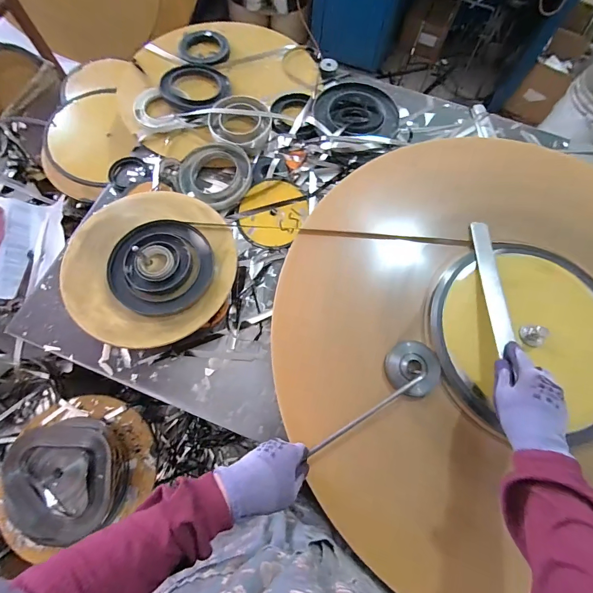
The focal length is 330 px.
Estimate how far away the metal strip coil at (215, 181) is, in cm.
67.2
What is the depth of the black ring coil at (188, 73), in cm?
76.0
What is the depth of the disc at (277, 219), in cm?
66.0
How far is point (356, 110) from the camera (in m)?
0.72
